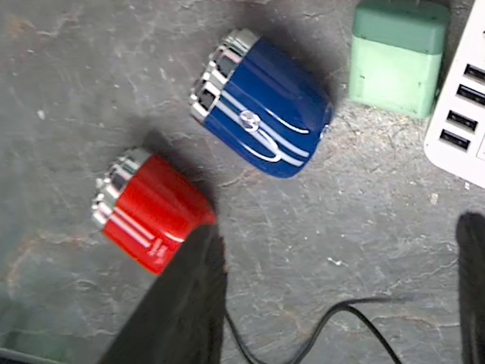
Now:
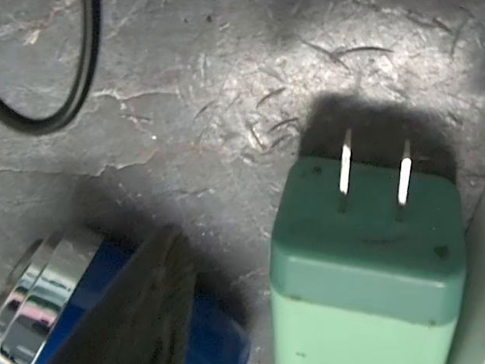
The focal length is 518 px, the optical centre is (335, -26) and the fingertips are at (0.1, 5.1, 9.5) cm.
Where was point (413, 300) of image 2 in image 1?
[420, 39]
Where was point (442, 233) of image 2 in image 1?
[436, 12]
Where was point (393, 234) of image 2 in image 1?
[412, 11]
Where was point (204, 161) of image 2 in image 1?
out of view
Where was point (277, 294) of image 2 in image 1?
[355, 37]
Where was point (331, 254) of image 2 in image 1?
[382, 14]
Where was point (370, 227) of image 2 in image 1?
[402, 8]
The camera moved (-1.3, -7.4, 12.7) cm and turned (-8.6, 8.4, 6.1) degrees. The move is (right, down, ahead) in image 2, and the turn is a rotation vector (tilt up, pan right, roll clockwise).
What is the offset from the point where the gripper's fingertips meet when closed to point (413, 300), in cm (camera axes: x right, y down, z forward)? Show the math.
Match in image 1: (420, 39)
Lens distortion: small
Without the rotation = (420, 39) rotated by (8.6, -8.4, -6.1) degrees = (345, -45)
Parallax in y = -45 - 300 = -345 px
Pixels from centre = -45 - (-26) = -19 px
Depth = (focal length * move down - pixels from centre * move ahead) / parallax = (518 * (-7.4) - (-19) * 12.7) / (-345) = (-3833.2 - (-241.3)) / (-345) = -3591.9 / (-345) = 10.4 cm
Right of the camera: about 1.6 cm
Down from the camera: about 6.1 cm
From the fingertips = (right, down, depth) - fingertips = (1.6, 6.1, 10.4) - (0.1, 5.1, 9.5) = (1.5, 1.0, 0.9) cm
Between the fingers? maybe
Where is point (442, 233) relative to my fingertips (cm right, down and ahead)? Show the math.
Match in image 1: (436, 12)
Lens distortion: small
Without the rotation = (436, 12) rotated by (8.6, -8.4, -6.1) degrees = (358, -73)
Parallax in y = -73 - 233 = -306 px
Pixels from centre = -73 - (-26) = -47 px
Depth = (focal length * move down - pixels from centre * move ahead) / parallax = (518 * (-7.4) - (-47) * 12.7) / (-306) = (-3833.2 - (-596.9)) / (-306) = -3236.3 / (-306) = 10.6 cm
Right of the camera: about 2.2 cm
Down from the camera: about 4.9 cm
From the fingertips = (right, down, depth) - fingertips = (2.2, 4.9, 10.6) - (0.1, 5.1, 9.5) = (2.1, -0.2, 1.1) cm
Between the fingers? maybe
